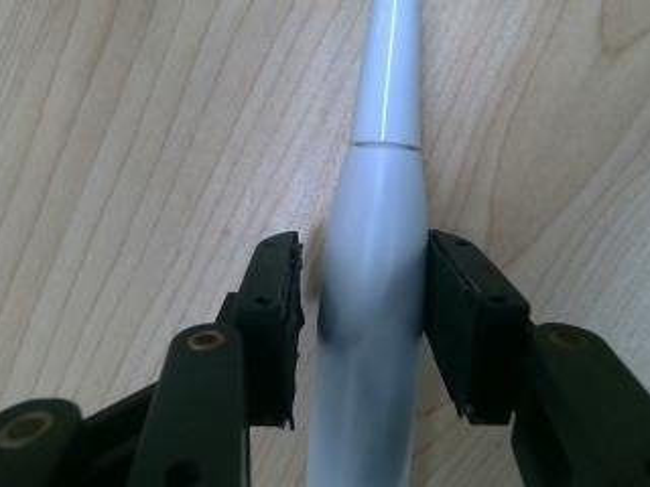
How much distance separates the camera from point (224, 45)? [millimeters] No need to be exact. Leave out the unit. 115
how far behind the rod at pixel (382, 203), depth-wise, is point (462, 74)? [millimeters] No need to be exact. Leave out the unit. 21
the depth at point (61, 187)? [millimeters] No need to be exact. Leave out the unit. 128
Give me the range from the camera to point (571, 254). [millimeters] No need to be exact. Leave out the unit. 105
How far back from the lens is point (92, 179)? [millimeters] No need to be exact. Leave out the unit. 126
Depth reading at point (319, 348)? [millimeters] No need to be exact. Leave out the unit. 91
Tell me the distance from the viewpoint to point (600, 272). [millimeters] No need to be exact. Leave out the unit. 105
